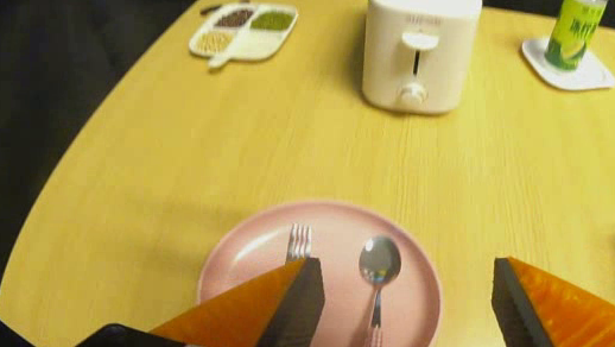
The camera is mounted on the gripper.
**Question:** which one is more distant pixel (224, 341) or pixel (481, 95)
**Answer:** pixel (481, 95)

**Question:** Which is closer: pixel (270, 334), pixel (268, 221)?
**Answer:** pixel (270, 334)

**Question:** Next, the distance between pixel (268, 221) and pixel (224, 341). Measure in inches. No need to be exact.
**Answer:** 10

